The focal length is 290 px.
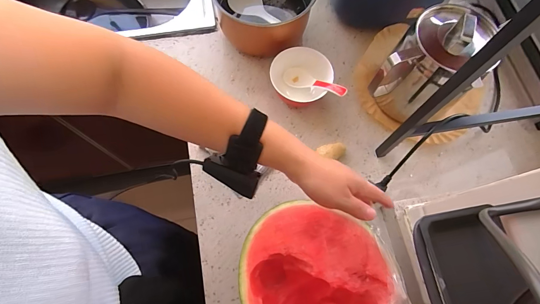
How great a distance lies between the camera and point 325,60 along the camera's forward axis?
1.809 ft

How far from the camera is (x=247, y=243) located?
38.1 centimetres

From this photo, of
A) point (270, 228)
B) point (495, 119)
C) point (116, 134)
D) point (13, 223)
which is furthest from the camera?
point (116, 134)

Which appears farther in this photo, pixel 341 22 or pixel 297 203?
pixel 341 22

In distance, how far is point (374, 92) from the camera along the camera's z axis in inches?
19.71

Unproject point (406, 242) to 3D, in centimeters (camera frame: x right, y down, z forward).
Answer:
(20.6, 13.6, 44.4)

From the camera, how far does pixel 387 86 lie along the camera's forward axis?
525 mm

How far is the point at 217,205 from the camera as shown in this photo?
499mm

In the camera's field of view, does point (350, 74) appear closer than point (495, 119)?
No

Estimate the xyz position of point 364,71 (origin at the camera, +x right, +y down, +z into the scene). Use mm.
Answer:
(188, -160, 586)

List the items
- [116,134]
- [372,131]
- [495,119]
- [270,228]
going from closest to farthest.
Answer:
[270,228]
[495,119]
[372,131]
[116,134]

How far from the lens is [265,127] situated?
12.06 inches

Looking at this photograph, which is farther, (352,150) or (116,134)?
(116,134)

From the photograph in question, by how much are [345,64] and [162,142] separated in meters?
0.795

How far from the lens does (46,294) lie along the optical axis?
0.175 metres

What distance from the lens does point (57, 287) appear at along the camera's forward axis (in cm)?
18.1

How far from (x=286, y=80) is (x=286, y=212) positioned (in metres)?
0.278

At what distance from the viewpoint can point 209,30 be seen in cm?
61.7

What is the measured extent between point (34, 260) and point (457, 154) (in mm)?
625

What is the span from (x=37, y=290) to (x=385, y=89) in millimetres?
530

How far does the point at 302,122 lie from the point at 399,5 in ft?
0.958

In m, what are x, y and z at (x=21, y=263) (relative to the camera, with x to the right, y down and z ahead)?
(-0.140, 0.063, 0.166)

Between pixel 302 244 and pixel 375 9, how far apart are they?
486mm
